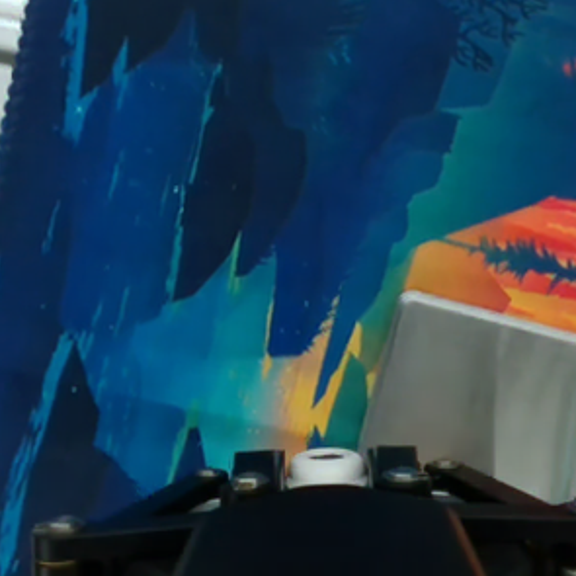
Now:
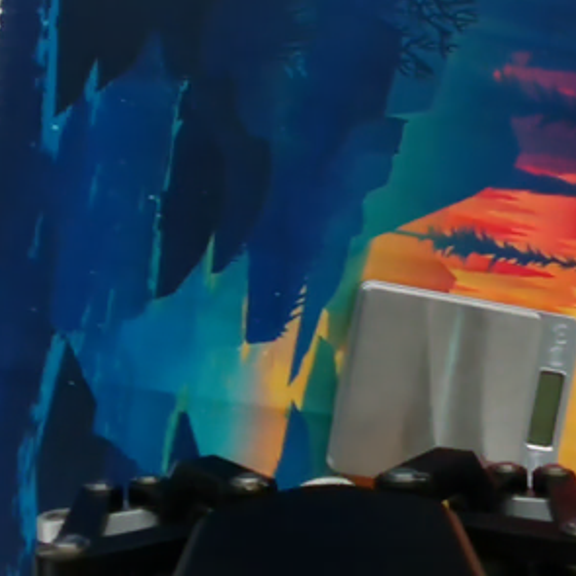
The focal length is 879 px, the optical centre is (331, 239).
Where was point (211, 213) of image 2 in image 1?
[238, 210]
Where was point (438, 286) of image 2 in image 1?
[489, 304]
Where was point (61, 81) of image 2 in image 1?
[88, 60]
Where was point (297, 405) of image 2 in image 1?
[320, 430]
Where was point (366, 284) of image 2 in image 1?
[406, 296]
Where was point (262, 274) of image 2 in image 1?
[290, 281]
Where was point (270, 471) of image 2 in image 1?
hidden
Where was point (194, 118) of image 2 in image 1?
[226, 105]
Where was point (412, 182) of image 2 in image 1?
[465, 187]
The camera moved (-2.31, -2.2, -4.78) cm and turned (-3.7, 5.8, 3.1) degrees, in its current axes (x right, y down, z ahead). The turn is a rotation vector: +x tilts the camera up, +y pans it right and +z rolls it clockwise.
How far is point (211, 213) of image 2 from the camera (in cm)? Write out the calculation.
In image 1: (238, 210)
Lens distortion: small
Corrected for the turn = (238, 210) rotated by (3.7, -5.8, -3.1) degrees = (143, 160)
Shift in x = 143 − 211 = -68 px
Pixels from centre = 143 − 331 = -188 px
Depth = (focal length × move right − pixels from centre × move ahead) / shift = (879 × (-2.31) − (-188) × (-4.78)) / (-68) = (-2030.49 − 898.64) / (-68) = -2929.13 / (-68) = 43.1 cm
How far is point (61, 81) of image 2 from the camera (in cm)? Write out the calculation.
In image 1: (88, 60)
Lens distortion: small
Corrected for the turn = (88, 60) rotated by (3.7, -5.8, -3.1) degrees = (-27, 9)
Shift in x = -27 − 61 = -88 px
Pixels from centre = -27 − 331 = -358 px
Depth = (focal length × move right − pixels from centre × move ahead) / shift = (879 × (-2.31) − (-358) × (-4.78)) / (-88) = (-2030.49 − 1711.24) / (-88) = -3741.73 / (-88) = 42.5 cm
